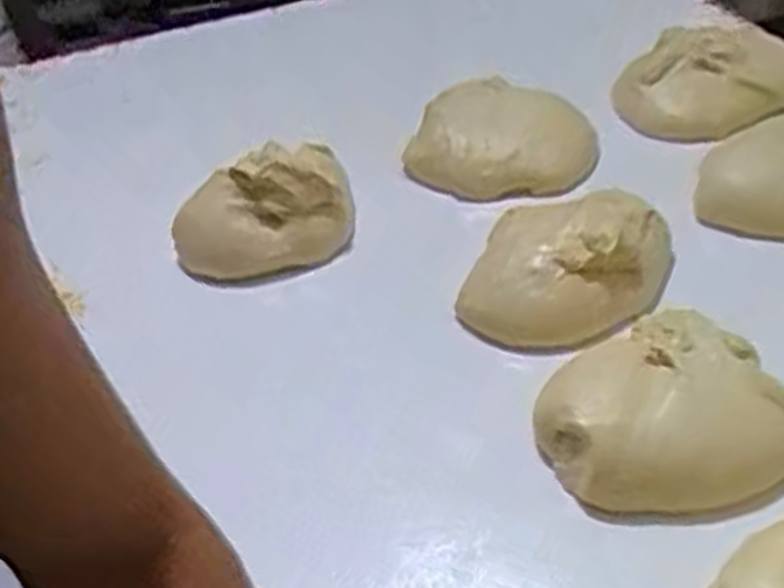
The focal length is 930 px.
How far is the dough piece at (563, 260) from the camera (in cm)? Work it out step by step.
Opposite edges: (457, 295), (672, 254)
Actual size ~ 21.0 cm
Size in the image = sqrt((672 - 457)**2 + (295 - 254)**2) = 219 px
Depth = focal length * actual size / size in the image = 930 * 21.0 / 219 = 89.2 cm
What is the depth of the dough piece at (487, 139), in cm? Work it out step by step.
Opposite edges: (403, 150), (598, 150)
Actual size ~ 22.6 cm
Size in the image = 598 - 403 = 195 px
Depth = focal length * actual size / size in the image = 930 * 22.6 / 195 = 107.8 cm
